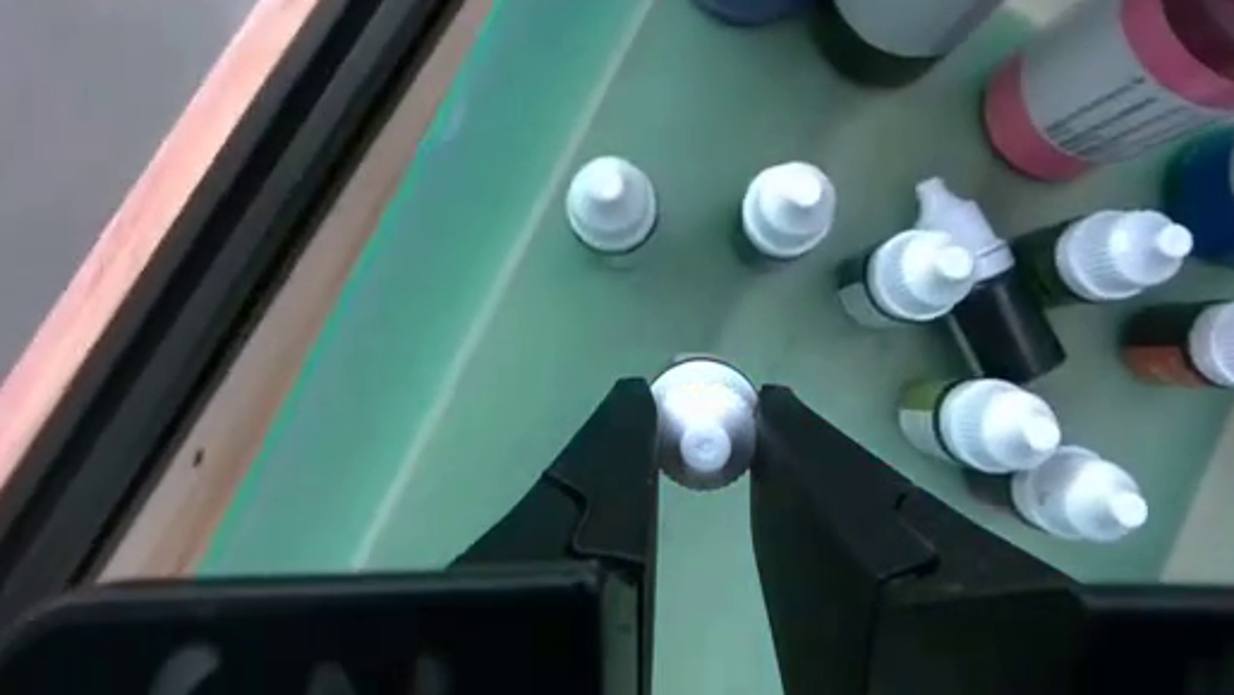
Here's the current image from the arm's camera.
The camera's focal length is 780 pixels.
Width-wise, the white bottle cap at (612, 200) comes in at 1.7 centimetres.
